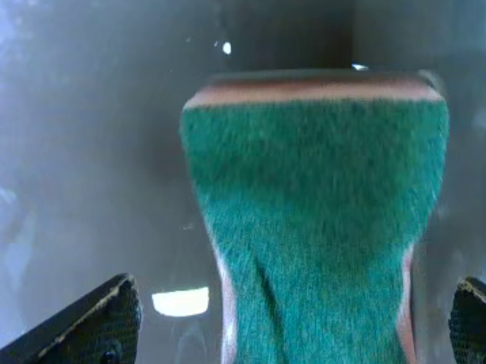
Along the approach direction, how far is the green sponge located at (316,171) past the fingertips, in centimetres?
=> 0.7 cm in the pointing direction.
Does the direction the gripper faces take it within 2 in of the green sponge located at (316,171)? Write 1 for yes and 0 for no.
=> 1
